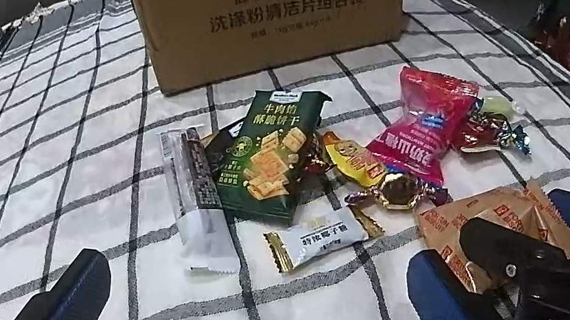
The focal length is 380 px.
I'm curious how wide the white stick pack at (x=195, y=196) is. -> Roughly 2.6 centimetres.
